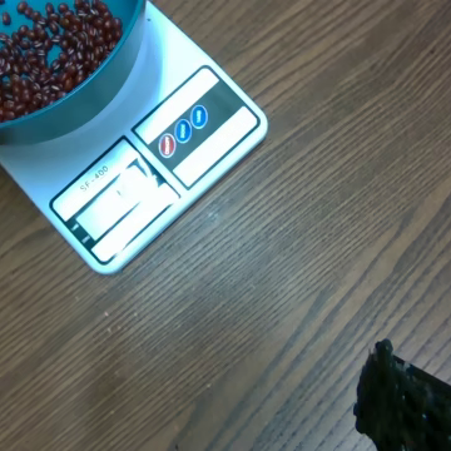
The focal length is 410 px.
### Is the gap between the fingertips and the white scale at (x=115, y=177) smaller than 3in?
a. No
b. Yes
a

